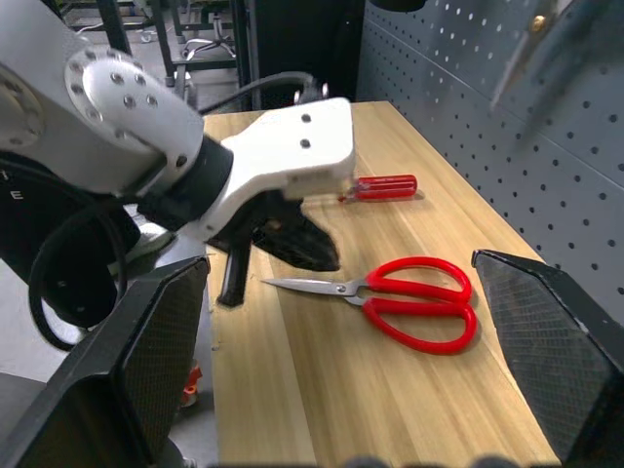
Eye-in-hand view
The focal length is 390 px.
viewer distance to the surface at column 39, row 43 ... 15 cm.
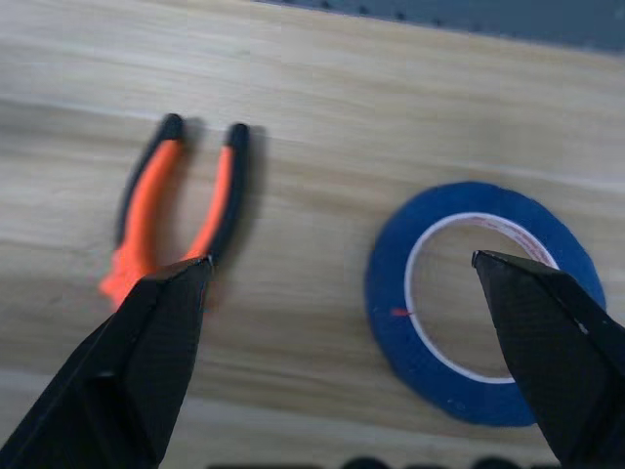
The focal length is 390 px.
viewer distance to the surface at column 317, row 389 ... 15 cm.
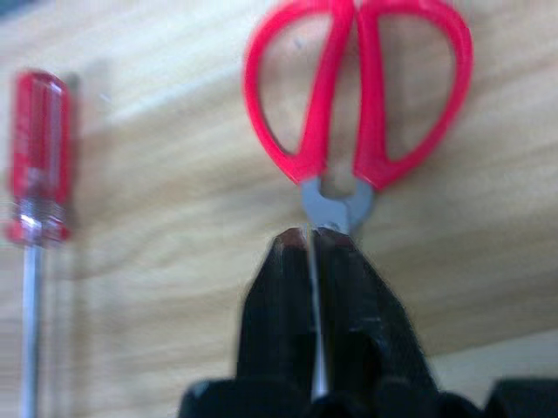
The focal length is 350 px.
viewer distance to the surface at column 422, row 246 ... 12 cm.
